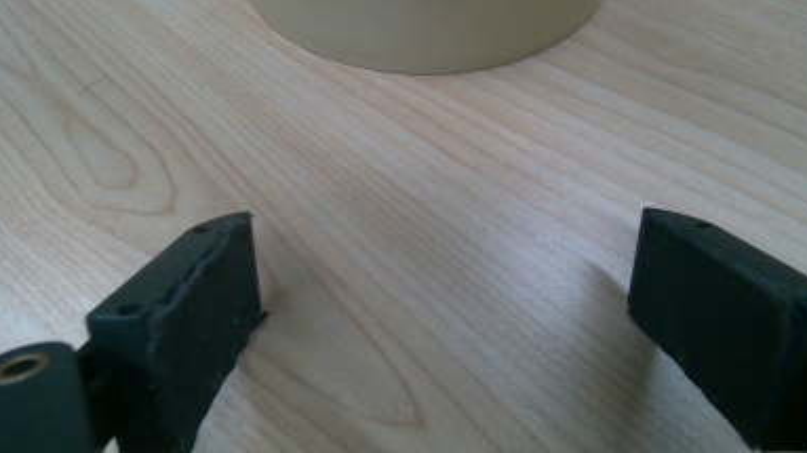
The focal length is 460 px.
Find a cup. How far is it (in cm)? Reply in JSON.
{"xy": [395, 9], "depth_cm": 11.5}
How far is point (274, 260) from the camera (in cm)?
10.6
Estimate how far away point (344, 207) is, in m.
0.11
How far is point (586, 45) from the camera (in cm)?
13.8
